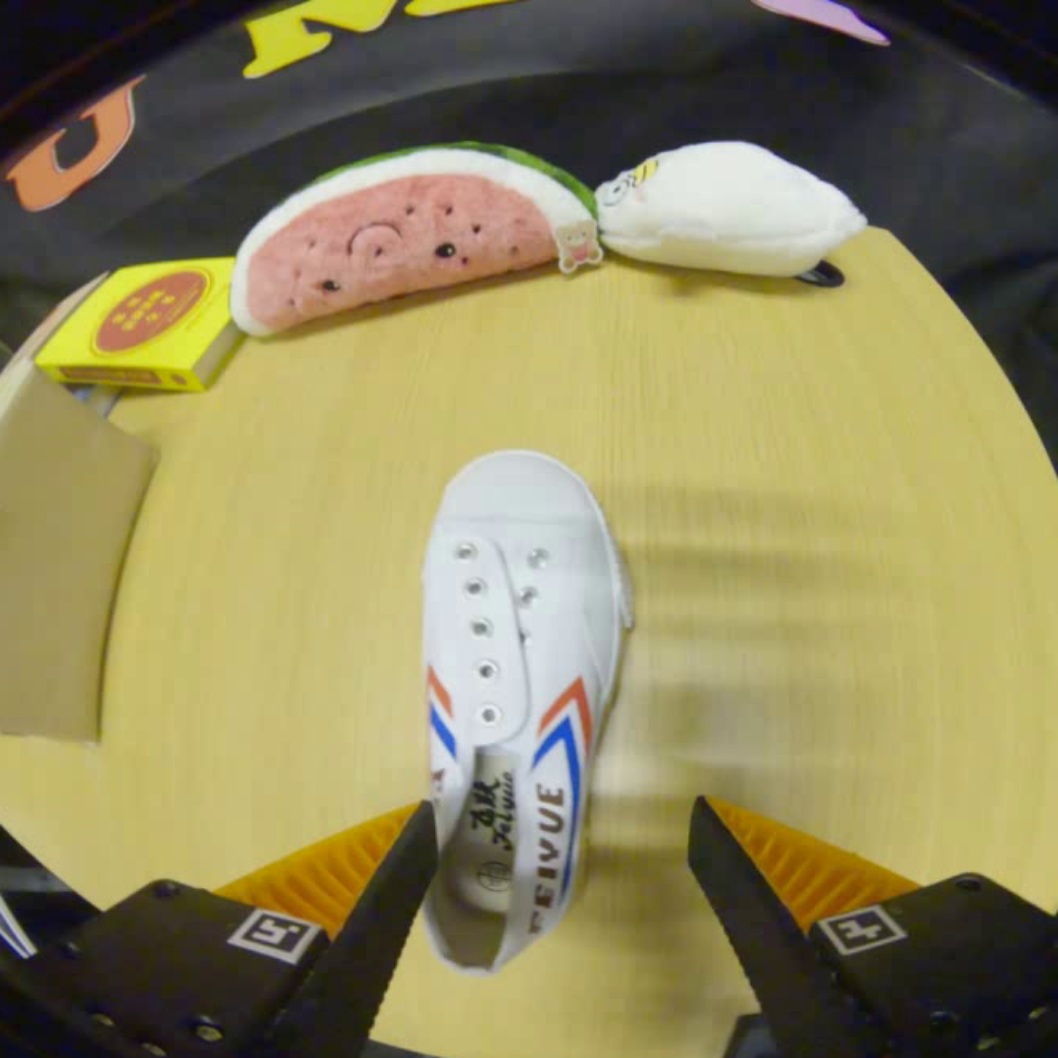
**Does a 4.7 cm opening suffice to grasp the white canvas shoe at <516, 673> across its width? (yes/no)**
no

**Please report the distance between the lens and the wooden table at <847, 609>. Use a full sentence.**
In camera coordinates, the wooden table at <847, 609> has a depth of 21.7 cm.

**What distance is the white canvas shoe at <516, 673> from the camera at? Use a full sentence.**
The picture puts the white canvas shoe at <516, 673> at a depth of 18.4 cm.

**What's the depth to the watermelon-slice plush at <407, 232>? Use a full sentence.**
Looking through the camera, the watermelon-slice plush at <407, 232> is about 25.9 cm away.

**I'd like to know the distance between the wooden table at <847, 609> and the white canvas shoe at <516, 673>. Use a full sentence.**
Measured point to point, the wooden table at <847, 609> and the white canvas shoe at <516, 673> are 15.4 cm apart.

